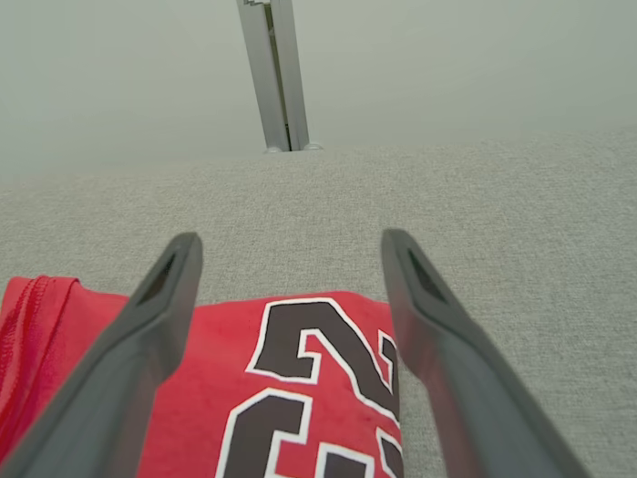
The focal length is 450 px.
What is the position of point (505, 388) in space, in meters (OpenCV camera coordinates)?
(0.027, 0.022, 0.071)

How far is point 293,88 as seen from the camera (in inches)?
27.42

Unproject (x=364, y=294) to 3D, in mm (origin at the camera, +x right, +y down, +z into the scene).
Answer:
(25, 31, 259)

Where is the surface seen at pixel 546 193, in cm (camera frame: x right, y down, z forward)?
(15.7, -3.2, 32.6)

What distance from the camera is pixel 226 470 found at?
6.11 inches

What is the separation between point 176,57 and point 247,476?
2.176ft

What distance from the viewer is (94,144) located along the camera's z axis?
772 mm

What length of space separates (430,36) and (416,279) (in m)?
0.635

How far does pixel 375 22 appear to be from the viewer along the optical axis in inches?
24.76

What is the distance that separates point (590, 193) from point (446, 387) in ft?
0.989

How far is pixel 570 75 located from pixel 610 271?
507 mm

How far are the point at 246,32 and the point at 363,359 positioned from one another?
0.597 metres

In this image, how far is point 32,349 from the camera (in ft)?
0.649

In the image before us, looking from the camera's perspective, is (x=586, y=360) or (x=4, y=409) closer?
(x=4, y=409)

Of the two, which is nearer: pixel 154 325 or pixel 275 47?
pixel 154 325

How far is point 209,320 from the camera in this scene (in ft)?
0.695

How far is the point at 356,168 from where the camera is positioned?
0.393 meters

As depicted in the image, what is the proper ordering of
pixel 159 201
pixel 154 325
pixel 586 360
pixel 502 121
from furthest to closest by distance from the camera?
pixel 502 121
pixel 159 201
pixel 586 360
pixel 154 325

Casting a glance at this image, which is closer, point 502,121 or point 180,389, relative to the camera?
point 180,389

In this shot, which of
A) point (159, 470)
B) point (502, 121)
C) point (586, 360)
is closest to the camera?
point (159, 470)

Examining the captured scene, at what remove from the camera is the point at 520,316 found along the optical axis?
23.9 cm

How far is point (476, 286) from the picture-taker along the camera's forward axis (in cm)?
25.7

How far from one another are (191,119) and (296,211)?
0.478 metres
